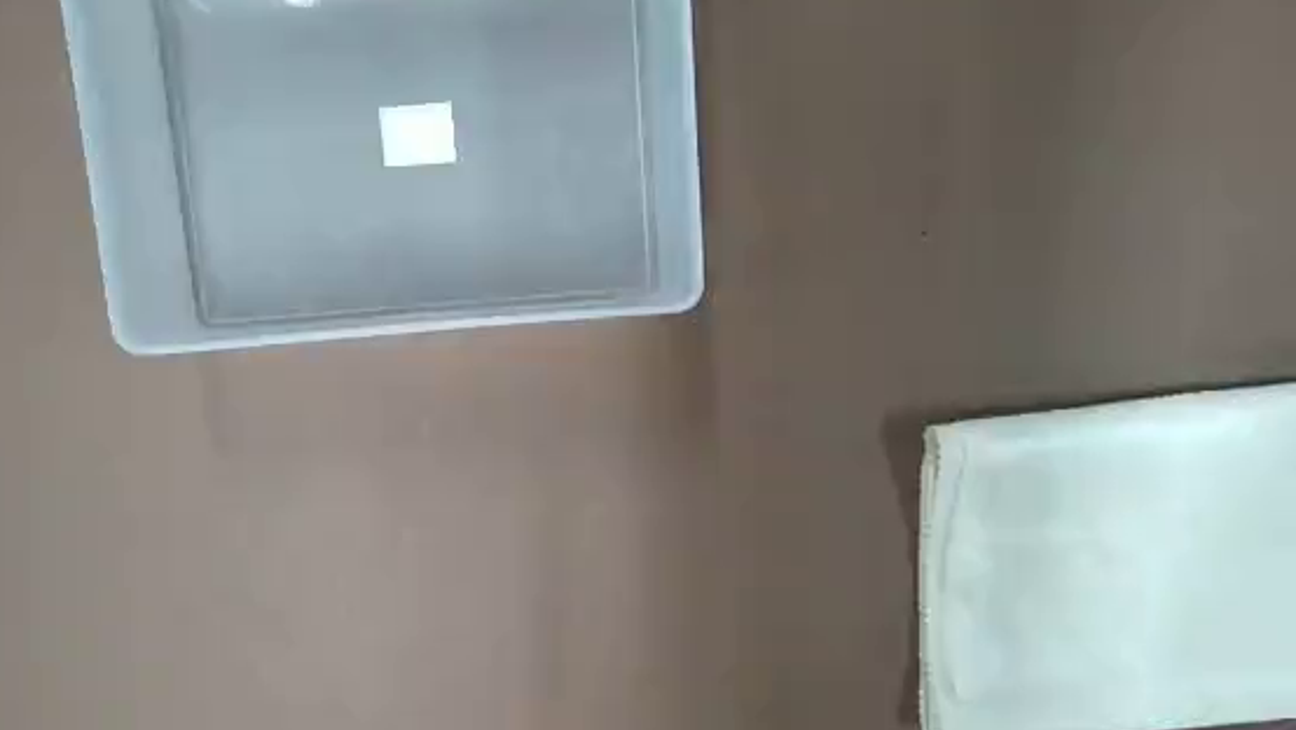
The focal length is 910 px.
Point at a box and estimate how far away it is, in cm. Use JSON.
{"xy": [387, 136], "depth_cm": 57.1}
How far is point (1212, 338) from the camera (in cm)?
60.5
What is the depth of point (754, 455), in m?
0.611
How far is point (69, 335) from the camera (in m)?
0.586
